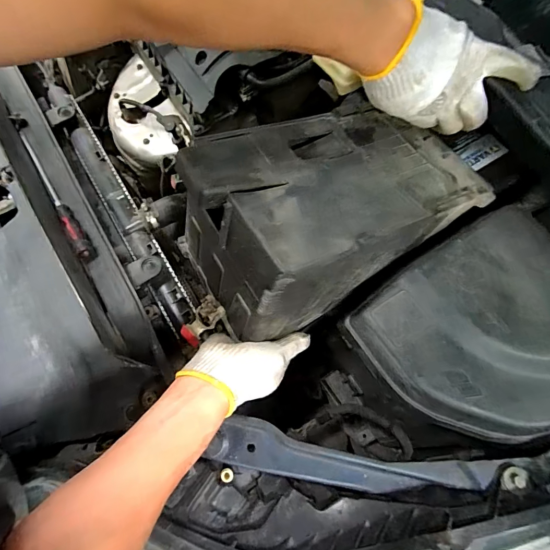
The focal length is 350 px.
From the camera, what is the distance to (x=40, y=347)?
504 mm

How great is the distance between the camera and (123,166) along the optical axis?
0.982 meters

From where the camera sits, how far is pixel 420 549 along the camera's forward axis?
339 mm

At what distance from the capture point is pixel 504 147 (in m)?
0.476

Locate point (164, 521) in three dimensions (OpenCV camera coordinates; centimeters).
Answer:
(-12.2, 27.0, 38.1)

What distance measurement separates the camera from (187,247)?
484mm

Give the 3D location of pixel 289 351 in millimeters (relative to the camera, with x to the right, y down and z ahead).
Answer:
(17, 90, 420)

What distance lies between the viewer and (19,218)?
1.725 ft

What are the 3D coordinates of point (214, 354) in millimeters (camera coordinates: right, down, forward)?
(-66, 85, 376)

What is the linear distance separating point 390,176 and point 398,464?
31.1 cm

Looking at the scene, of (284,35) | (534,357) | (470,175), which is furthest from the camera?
(470,175)

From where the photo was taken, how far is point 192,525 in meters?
0.385

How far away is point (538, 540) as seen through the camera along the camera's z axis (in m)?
0.324

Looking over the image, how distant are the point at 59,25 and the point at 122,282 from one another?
13.53 inches

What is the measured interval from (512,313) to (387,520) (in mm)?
247

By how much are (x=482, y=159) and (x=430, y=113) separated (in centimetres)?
13.7

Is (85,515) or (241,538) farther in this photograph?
(241,538)

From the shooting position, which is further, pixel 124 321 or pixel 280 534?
pixel 124 321

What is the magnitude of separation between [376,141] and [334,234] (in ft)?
0.592

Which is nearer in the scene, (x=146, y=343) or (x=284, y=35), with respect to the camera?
(x=284, y=35)

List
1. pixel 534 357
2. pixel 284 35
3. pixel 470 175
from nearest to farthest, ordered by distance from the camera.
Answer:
pixel 284 35, pixel 534 357, pixel 470 175

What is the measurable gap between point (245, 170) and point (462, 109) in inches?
9.34

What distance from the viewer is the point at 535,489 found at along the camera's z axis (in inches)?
13.81
